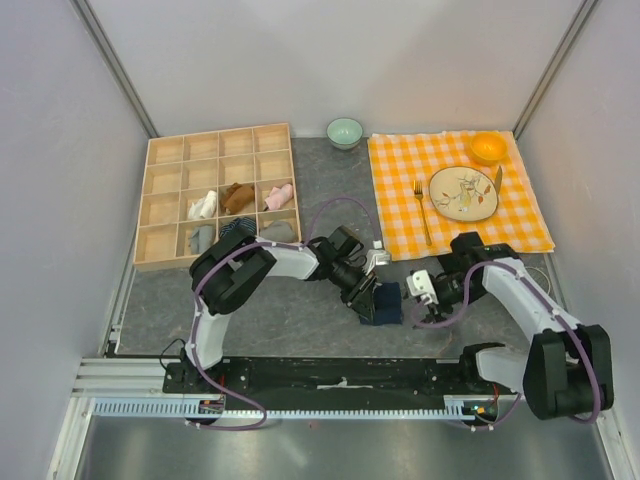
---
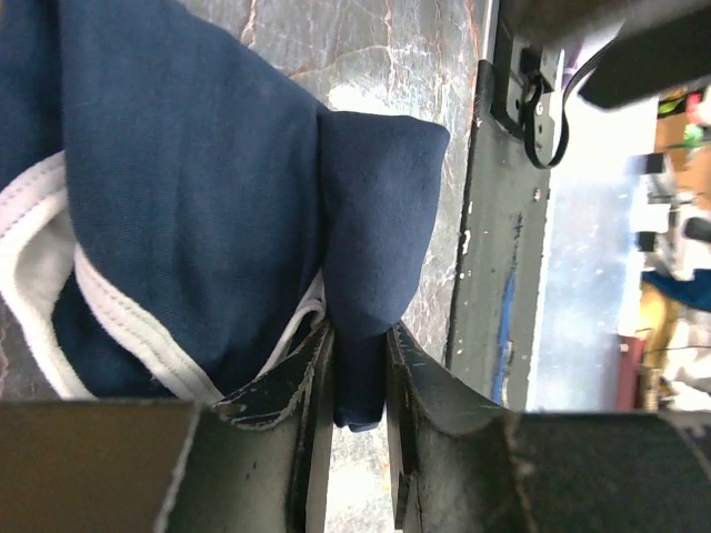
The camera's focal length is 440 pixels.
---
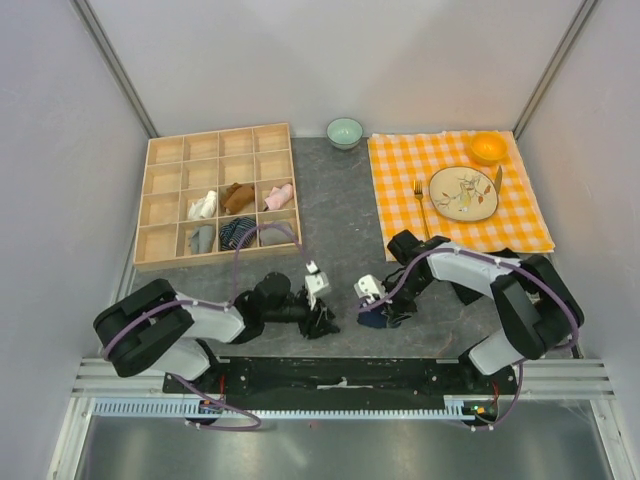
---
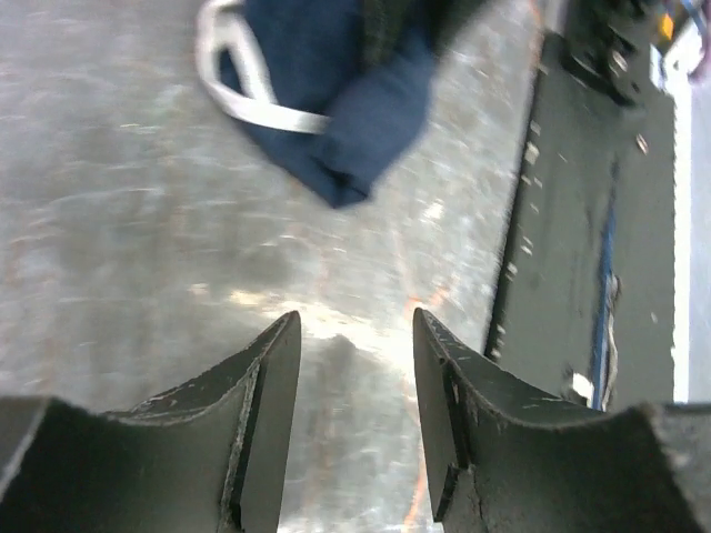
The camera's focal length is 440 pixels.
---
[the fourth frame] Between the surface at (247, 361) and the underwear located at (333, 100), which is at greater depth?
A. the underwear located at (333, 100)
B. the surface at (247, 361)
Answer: A. the underwear located at (333, 100)
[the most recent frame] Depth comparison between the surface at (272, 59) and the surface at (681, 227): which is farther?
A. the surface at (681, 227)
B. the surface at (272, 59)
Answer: A. the surface at (681, 227)
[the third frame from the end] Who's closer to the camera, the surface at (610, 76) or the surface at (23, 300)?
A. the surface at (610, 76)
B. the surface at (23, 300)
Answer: B. the surface at (23, 300)
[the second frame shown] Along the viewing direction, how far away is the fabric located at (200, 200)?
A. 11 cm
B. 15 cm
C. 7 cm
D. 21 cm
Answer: A. 11 cm
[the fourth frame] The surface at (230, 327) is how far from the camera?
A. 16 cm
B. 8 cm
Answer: A. 16 cm
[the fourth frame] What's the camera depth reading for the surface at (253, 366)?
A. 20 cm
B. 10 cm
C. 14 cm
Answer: B. 10 cm
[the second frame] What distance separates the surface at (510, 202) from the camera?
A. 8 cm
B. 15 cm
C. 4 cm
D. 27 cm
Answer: D. 27 cm
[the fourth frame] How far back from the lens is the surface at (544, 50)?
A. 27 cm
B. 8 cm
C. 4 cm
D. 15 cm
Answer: A. 27 cm
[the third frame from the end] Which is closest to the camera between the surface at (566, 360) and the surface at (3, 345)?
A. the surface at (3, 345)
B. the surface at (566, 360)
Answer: A. the surface at (3, 345)
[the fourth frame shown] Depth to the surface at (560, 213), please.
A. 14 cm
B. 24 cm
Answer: B. 24 cm
